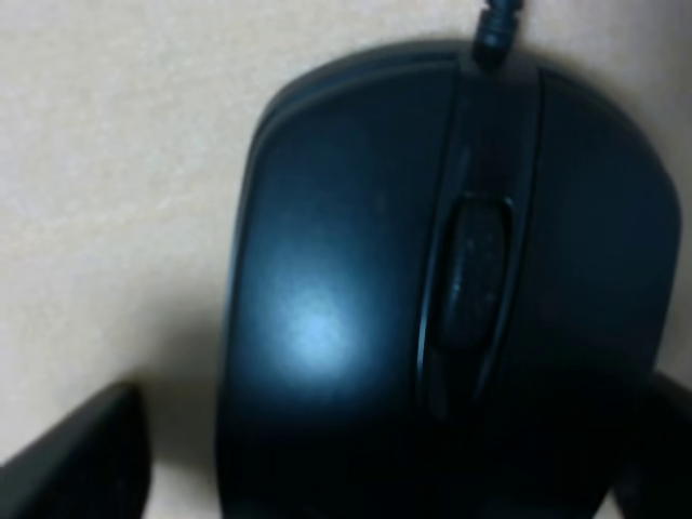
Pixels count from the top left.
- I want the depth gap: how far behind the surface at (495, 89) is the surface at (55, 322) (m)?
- 0.034 metres
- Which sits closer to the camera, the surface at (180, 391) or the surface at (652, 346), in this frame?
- the surface at (652, 346)
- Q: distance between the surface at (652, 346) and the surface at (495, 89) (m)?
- 0.042 metres
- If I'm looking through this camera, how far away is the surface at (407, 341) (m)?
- 0.085 metres
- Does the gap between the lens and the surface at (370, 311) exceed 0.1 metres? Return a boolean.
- false
